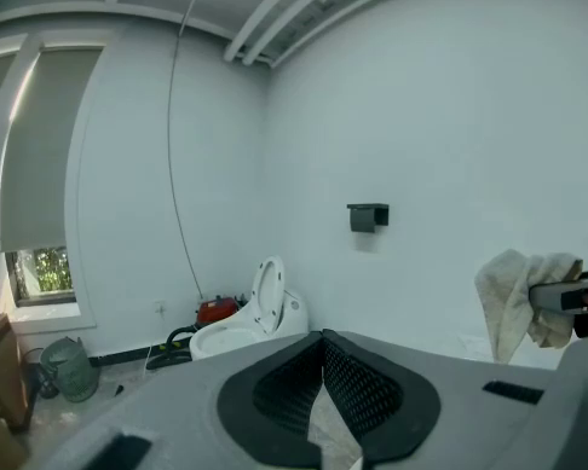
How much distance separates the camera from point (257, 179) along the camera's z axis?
61.52 inches

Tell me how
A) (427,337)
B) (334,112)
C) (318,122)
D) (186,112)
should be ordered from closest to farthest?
(427,337), (334,112), (318,122), (186,112)

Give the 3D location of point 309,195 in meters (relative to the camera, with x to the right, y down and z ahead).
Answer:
(0.096, -0.261, 1.166)

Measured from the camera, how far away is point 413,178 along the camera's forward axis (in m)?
0.67

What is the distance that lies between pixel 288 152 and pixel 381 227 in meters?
0.90

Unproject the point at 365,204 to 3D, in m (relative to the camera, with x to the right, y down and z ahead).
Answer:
(0.315, -0.136, 0.755)

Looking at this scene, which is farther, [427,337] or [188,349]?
[188,349]

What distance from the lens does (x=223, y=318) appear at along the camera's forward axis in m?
1.17

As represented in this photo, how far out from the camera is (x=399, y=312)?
29.09 inches

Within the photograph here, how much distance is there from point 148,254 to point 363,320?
1.48m

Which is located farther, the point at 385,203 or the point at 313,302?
the point at 313,302

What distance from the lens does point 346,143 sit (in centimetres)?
91.4

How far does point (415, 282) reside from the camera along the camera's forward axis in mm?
685

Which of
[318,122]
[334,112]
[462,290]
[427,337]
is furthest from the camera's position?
[318,122]

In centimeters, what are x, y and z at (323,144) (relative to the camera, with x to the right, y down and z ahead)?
(17.3, -56.0, 104.2)

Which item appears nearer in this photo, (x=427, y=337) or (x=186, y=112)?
(x=427, y=337)

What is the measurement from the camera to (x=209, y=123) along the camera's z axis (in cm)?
128.5

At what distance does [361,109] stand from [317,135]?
0.33 meters

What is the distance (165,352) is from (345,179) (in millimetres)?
1730

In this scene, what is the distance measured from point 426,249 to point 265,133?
1.57 meters

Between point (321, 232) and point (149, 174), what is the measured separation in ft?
4.12

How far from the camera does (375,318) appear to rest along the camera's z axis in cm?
83.9

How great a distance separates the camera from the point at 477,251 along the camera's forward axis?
485 millimetres
